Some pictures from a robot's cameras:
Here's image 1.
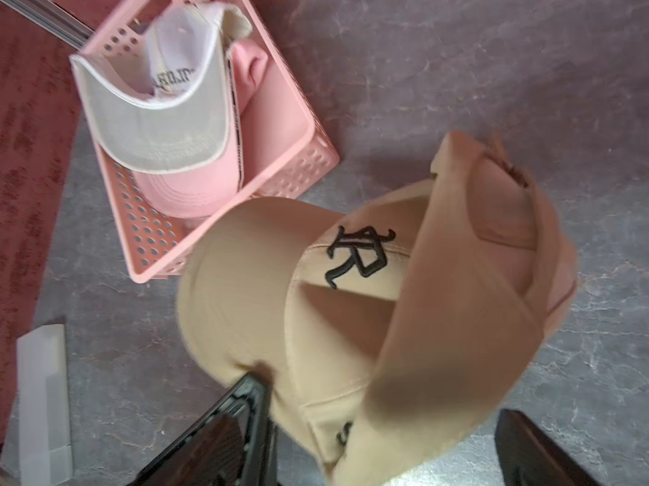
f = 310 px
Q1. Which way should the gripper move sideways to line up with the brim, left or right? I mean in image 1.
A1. left

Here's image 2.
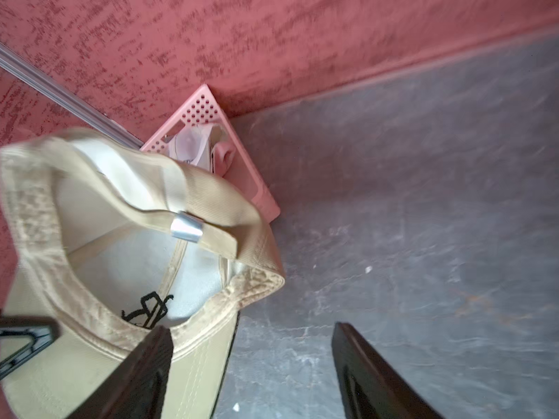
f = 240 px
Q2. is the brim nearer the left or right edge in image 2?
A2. left

